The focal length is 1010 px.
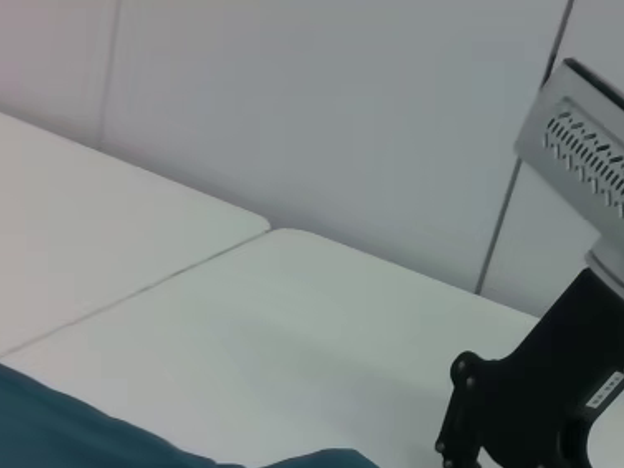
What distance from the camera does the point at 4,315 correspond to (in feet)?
1.992

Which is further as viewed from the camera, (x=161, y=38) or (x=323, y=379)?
(x=161, y=38)

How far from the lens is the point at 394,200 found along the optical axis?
85.0cm

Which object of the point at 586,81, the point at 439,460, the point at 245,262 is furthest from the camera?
the point at 245,262

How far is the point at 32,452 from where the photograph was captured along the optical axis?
1.572 feet

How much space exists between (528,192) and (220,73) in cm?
28.3

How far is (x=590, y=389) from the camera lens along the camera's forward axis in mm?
429

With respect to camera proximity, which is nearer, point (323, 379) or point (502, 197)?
point (323, 379)

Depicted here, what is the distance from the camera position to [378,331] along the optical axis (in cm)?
71.0

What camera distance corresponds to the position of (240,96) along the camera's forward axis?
88.2cm

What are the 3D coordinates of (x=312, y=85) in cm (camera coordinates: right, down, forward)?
(0.0, -12.4, 85.3)

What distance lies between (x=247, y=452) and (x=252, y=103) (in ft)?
1.379

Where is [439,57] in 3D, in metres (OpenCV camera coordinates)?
(0.101, -0.140, 0.805)

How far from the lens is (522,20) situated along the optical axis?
0.774 metres

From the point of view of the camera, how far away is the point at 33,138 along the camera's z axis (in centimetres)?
93.0

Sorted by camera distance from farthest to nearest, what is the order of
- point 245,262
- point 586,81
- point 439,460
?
point 245,262 > point 439,460 > point 586,81

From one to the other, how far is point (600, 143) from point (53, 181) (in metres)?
0.538

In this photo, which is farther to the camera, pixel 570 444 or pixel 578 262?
pixel 578 262

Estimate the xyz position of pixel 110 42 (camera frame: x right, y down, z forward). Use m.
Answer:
(-0.178, -0.169, 0.918)

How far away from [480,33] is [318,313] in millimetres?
256

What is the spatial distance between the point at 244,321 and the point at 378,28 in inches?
11.16

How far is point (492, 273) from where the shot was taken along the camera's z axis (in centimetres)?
83.1

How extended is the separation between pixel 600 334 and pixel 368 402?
0.215 meters
